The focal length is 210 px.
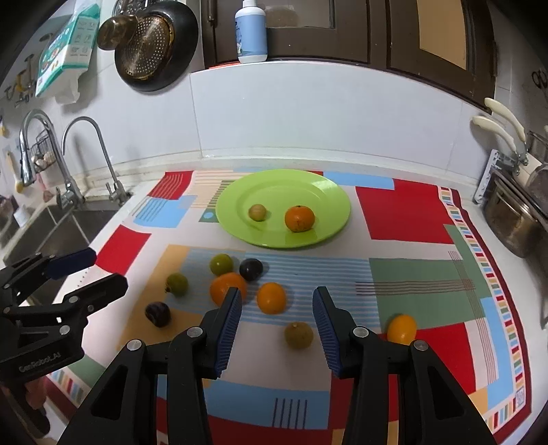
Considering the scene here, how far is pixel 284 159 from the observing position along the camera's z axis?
414mm

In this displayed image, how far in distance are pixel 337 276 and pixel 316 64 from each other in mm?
360

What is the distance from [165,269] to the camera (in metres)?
0.26

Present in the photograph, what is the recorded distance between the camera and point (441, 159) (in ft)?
1.17

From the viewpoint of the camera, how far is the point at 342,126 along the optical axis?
14.27 inches

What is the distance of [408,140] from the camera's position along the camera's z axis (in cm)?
35.2

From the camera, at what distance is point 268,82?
0.32m

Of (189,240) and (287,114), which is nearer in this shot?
(189,240)

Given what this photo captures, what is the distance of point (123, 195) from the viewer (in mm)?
426

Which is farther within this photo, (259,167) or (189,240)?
(259,167)

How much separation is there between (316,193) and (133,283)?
33.2 cm

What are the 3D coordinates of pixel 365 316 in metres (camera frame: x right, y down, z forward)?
(0.097, 0.089, 0.205)

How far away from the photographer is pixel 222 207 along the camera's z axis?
329mm

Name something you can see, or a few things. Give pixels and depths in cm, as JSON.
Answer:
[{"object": "round lime-green plastic plate", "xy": [240, 226], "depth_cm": 30.1}]

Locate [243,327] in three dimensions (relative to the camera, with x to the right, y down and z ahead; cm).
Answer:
(-3.5, 9.6, 20.2)

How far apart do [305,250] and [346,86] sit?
0.31 metres

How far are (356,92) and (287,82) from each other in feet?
0.43

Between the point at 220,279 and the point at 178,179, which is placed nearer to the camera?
the point at 220,279
